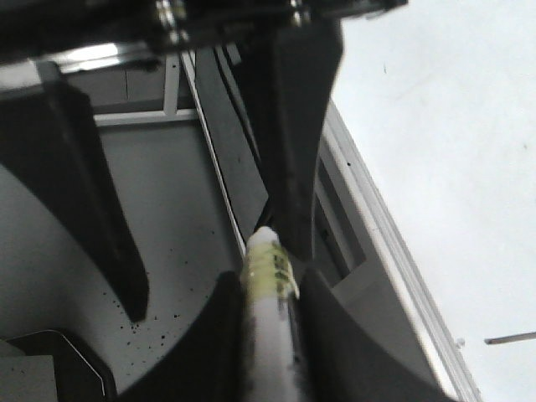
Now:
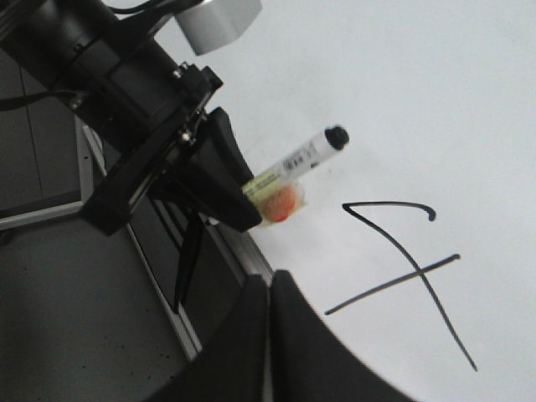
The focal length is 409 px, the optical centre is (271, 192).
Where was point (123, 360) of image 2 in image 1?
[185, 275]
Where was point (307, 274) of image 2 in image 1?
[466, 281]
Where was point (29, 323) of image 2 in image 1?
hidden
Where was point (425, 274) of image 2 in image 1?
out of view
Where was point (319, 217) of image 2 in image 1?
[497, 209]
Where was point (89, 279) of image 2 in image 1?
[162, 190]
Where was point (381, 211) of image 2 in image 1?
out of view
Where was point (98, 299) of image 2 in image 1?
[168, 212]
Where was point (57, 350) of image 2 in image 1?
hidden
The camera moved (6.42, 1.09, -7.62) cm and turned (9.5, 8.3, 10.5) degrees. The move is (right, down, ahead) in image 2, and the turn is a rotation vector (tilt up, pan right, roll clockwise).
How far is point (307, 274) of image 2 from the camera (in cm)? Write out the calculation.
Same point in image 1: (466, 281)
Lens distortion: small
With the camera's turn undone = (466, 281) rotated by (-9.5, -8.3, -10.5) degrees = (423, 315)
Parallax in x = 423 − 307 = 116 px
Pixels from centre = 423 − 271 = 152 px
Depth = (focal length × move right − pixels from centre × move ahead) ÷ parallax = (409 × 6.42 − 152 × (-7.62)) ÷ 116 = (2625.78 − (-1158.24)) ÷ 116 = 3784.02 ÷ 116 = 32.6 cm
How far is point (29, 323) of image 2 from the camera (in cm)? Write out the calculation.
Same point in image 1: hidden, so can't triangulate
Estimated depth ≈ 114.5 cm
